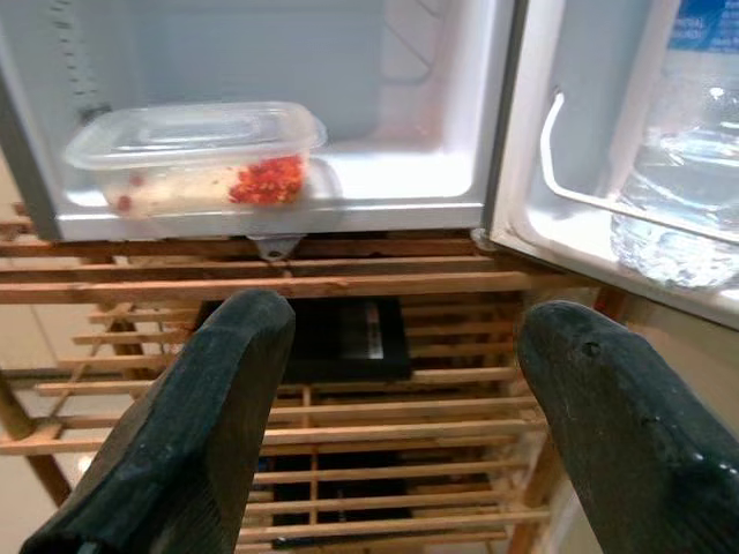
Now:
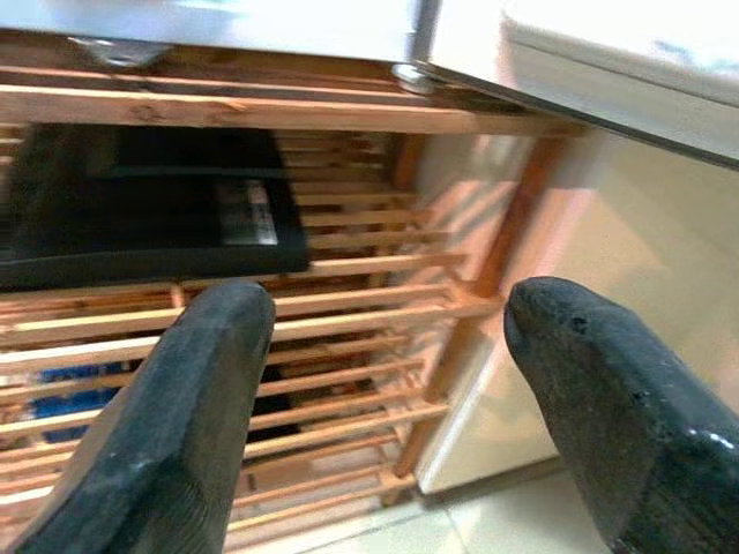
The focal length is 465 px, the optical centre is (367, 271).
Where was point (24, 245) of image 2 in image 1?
hidden
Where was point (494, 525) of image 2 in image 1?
out of view
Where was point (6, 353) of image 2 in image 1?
hidden
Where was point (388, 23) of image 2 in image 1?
[463, 204]
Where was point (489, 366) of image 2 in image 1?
hidden
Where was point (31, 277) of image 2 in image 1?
hidden
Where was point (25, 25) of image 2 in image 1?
[223, 232]
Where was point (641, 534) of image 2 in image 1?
on the gripper
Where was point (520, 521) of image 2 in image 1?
out of view
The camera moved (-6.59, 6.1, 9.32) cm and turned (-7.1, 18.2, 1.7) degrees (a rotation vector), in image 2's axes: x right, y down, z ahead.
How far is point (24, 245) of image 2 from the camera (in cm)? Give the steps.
In image 1: hidden, so can't triangulate
Depth by eye ≈ 36.0 cm
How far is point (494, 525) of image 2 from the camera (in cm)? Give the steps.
In image 1: out of view, so can't triangulate
Depth by eye ≈ 81.0 cm
